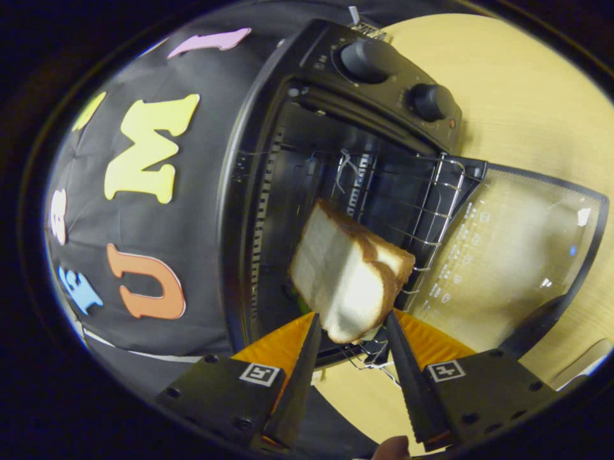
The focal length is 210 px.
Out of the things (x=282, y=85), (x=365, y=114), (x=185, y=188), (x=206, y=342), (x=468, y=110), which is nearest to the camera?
(x=282, y=85)

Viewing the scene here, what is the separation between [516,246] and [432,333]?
9.7 cm

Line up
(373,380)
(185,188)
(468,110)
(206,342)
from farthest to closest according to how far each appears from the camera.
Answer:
1. (206,342)
2. (185,188)
3. (373,380)
4. (468,110)

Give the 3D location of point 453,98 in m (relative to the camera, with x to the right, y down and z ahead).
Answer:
(0.100, -0.119, 0.092)

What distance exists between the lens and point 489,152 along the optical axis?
11.1 cm

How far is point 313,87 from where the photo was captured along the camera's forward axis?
0.082 meters

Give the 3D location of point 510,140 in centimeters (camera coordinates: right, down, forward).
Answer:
(16.1, -9.2, 8.8)

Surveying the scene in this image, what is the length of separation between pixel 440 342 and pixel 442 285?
0.291ft

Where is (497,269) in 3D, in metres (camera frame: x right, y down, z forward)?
(0.139, 0.035, 0.101)

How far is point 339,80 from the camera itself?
7.7 cm

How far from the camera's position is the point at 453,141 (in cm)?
13.0

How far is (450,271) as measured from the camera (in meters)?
0.141

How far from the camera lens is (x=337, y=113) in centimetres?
9.8

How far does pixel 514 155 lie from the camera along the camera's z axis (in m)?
0.088

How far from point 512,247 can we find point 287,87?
0.615 ft

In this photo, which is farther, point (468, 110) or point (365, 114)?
point (468, 110)

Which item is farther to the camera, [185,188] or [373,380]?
[185,188]

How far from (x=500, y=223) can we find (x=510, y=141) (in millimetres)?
86

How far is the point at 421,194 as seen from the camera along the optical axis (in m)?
0.160

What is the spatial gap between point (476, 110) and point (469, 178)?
103 mm

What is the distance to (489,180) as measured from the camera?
0.112 m

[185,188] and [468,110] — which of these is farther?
[185,188]
